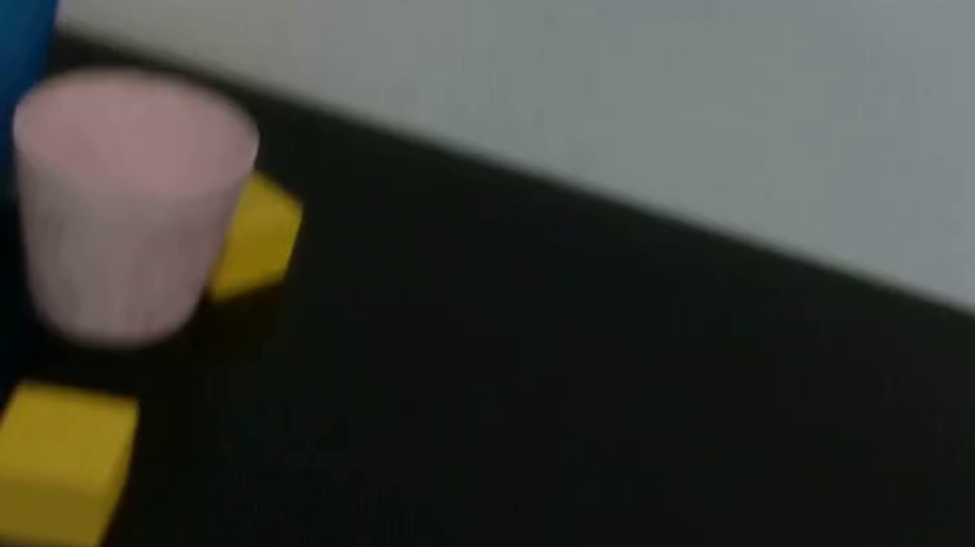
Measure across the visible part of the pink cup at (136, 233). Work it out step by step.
True span ~ 10.9 cm
Endpoints: (136, 71), (136, 342)
Apparent span = 342 - 71 = 271 px
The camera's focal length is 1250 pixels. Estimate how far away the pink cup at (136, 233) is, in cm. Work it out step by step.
Depth = focal length * true span / apparent span = 1250 * 10.9 / 271 = 50.3 cm
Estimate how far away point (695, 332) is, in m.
0.623
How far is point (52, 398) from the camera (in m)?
0.400
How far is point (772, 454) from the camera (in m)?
0.562
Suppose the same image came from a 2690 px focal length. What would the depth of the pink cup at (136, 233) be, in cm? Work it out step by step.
Depth = focal length * true span / apparent span = 2690 * 10.9 / 271 = 108.2 cm
